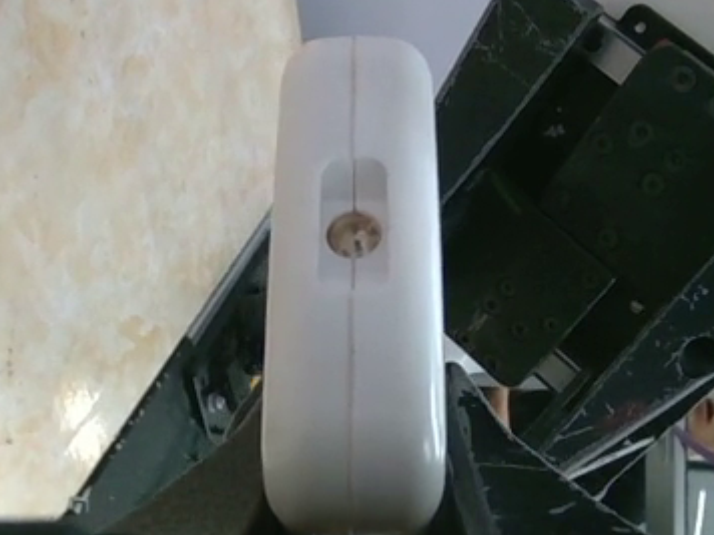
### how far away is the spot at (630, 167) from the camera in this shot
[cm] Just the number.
19.9

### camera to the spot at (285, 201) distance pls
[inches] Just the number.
3.4

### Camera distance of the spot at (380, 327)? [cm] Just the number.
8.0

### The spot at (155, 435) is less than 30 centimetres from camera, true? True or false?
false

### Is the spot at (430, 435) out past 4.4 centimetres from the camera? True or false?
true

